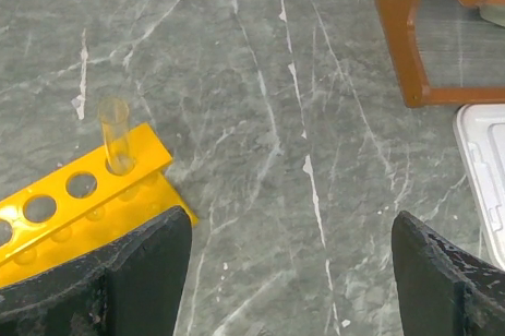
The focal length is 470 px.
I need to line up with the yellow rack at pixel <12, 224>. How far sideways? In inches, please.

7.9 inches to the left

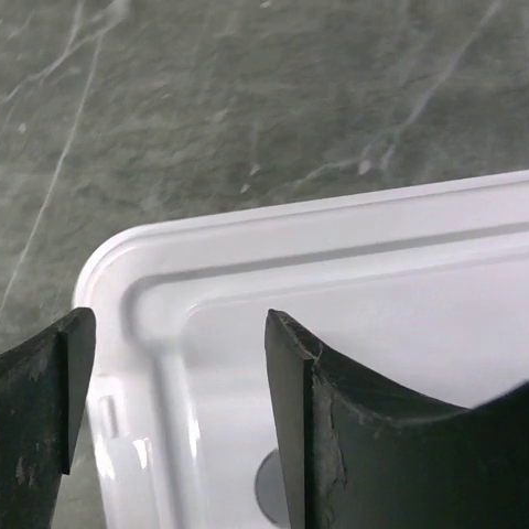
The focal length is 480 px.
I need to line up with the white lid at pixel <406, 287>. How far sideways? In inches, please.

3.4 inches to the right

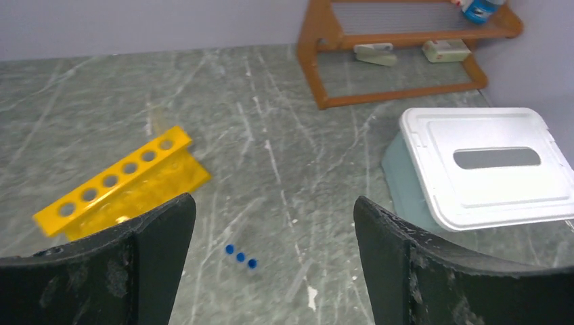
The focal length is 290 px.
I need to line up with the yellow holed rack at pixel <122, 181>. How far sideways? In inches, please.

9.2 inches to the left

